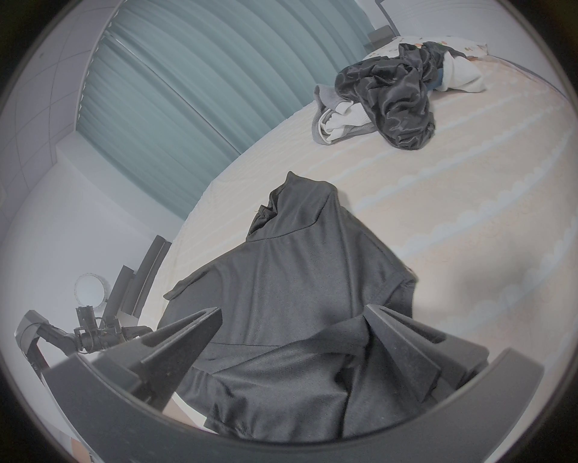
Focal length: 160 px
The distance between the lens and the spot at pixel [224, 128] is 127.6 centimetres.
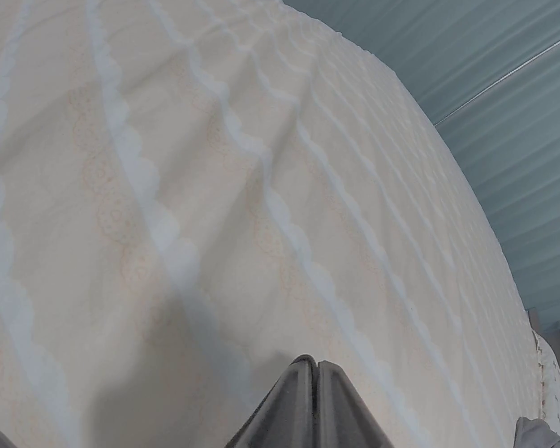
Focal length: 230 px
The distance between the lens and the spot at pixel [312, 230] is 16.4 centimetres.
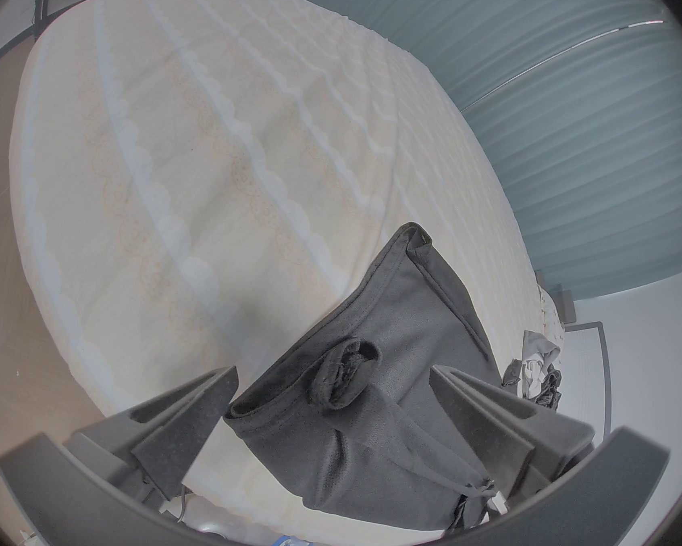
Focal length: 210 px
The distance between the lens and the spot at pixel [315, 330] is 12.9 centimetres.
